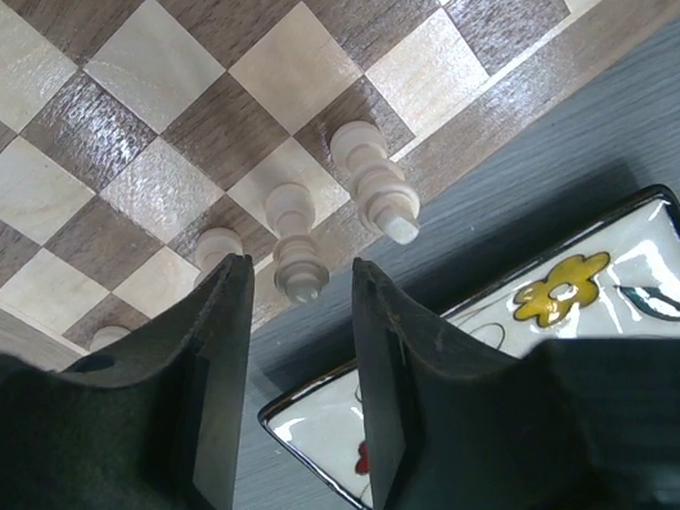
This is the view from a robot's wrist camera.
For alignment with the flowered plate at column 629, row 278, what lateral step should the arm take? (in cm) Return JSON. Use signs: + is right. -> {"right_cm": 15.1}
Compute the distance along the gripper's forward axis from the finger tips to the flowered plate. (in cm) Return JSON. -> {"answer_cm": 3.9}
